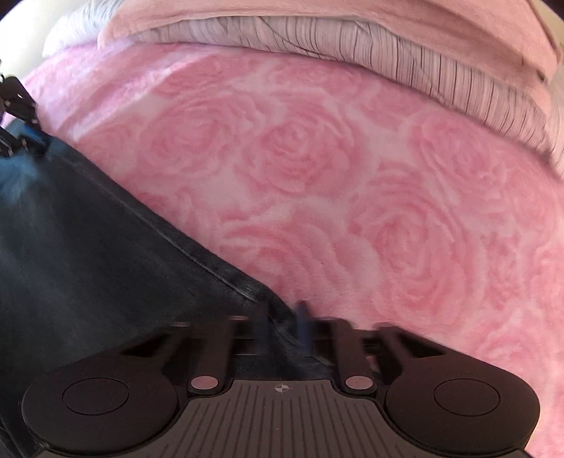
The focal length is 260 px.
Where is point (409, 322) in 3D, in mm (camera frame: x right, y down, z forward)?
(87, 55, 161)

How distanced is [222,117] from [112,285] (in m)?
0.194

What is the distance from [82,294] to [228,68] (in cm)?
32.4

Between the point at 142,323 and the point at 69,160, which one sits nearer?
the point at 142,323

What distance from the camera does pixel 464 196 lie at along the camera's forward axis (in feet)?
0.683

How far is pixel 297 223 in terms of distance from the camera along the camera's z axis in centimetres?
19.5

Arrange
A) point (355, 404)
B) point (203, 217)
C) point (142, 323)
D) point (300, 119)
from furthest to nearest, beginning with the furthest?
point (300, 119) > point (203, 217) > point (142, 323) > point (355, 404)

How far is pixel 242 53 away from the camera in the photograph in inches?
11.96

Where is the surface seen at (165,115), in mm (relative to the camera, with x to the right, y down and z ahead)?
(-134, -146, 255)

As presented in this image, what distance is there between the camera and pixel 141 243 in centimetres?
17.9

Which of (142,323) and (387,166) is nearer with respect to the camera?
(142,323)

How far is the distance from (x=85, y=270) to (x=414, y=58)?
0.364 m

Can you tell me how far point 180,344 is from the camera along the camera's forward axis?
7.3cm

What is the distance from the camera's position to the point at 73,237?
0.588 ft

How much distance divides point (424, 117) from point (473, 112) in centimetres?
5.9

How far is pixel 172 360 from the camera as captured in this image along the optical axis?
65mm

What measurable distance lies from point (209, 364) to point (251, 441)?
0.094ft

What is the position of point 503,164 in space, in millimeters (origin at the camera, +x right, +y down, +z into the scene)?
(253, -91, 213)

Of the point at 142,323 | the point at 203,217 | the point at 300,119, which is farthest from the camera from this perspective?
the point at 300,119

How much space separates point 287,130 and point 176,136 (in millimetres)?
112

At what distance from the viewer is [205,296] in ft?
0.536

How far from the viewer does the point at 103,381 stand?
4.9cm
